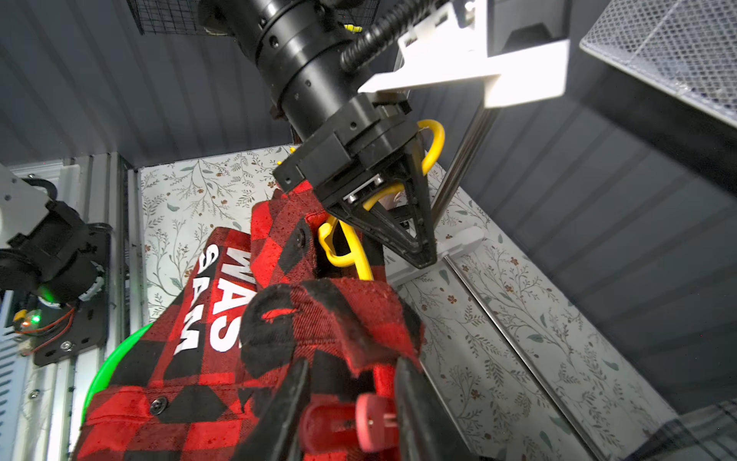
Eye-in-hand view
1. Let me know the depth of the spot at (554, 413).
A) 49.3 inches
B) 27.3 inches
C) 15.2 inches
C)
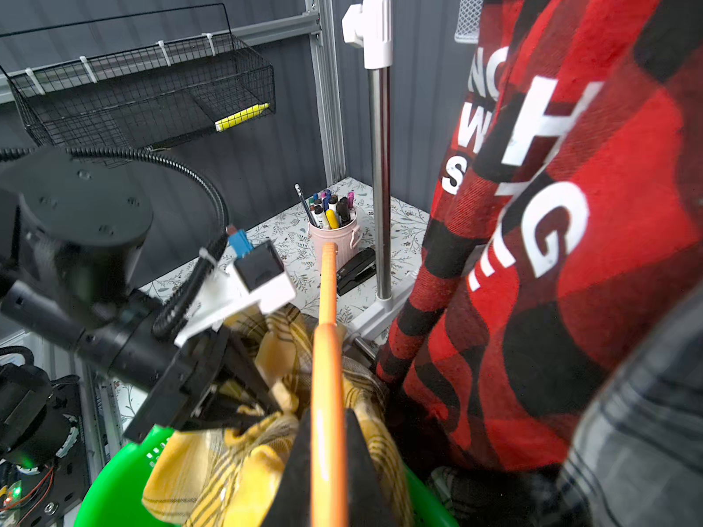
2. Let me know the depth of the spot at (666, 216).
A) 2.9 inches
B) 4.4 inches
A)
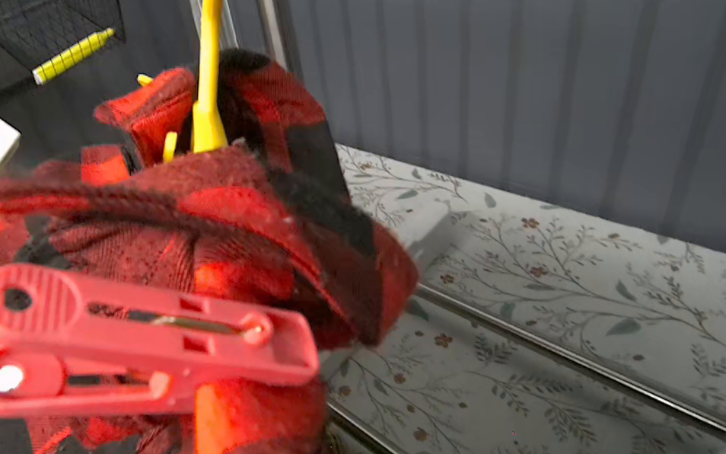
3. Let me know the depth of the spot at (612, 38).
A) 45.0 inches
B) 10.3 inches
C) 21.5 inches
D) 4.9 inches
C)
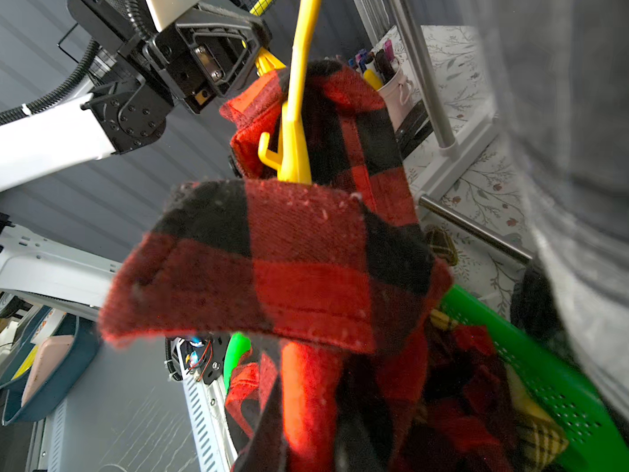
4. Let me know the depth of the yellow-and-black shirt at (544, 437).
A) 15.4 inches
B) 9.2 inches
B)
